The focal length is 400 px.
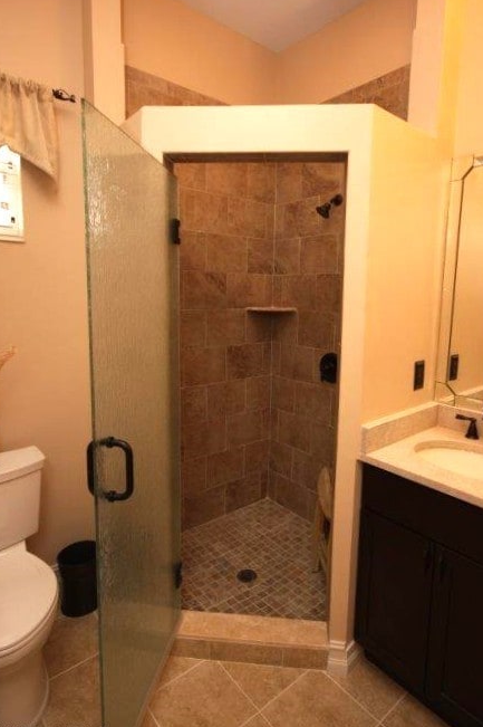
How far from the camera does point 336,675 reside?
1.71 metres

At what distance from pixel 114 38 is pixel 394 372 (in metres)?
2.00

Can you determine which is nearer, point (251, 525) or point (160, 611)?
point (160, 611)

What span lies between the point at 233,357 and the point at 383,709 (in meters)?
1.88

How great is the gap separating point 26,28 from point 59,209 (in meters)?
0.77

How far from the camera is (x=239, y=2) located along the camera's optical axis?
6.92 feet

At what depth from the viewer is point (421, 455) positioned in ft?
5.53

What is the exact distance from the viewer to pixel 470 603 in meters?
1.33

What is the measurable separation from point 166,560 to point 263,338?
158 centimetres

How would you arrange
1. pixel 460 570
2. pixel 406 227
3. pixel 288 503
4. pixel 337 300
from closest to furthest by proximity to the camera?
pixel 460 570 < pixel 406 227 < pixel 337 300 < pixel 288 503

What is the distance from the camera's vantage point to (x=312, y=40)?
2.36 m

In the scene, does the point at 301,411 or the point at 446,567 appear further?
the point at 301,411

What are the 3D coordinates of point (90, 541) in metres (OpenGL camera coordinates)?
(-0.80, -0.94, -2.22)

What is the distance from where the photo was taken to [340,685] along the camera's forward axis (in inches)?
65.7

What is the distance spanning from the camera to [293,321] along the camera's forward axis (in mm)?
2741

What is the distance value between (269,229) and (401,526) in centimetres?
203

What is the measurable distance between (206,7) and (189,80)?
0.39 metres

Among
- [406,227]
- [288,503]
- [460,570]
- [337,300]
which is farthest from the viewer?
[288,503]

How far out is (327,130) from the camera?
4.65 ft

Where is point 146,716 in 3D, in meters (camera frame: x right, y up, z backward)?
(-0.35, -1.30, -1.56)

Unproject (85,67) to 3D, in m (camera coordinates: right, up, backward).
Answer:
(-0.74, 1.41, -1.86)

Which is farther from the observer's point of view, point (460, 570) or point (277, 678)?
point (277, 678)

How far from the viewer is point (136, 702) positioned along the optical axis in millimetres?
1437
